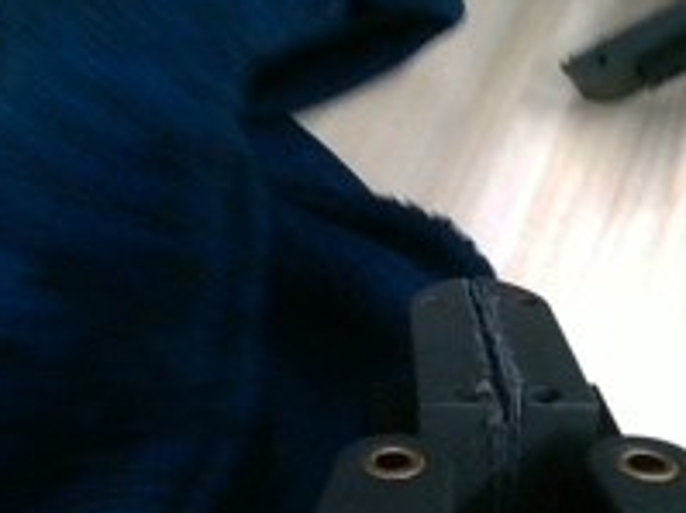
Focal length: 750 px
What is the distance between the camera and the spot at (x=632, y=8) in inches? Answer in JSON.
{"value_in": 9.8}

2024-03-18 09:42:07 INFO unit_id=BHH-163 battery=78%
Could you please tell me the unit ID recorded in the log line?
The unit ID is BHH-163.

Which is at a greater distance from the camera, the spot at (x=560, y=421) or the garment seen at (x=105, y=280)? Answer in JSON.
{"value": "garment seen at (x=105, y=280)"}

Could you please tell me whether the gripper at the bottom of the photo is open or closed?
The gripper is closed, with fabric pinched between its jaws.

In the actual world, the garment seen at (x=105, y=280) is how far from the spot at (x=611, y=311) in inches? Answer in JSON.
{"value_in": 5.1}

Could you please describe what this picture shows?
A dark robot gripper is pinching the edge of a piece of navy blue fabric above a pale, wood-like surface, with part of another dark object visible at the upper right.

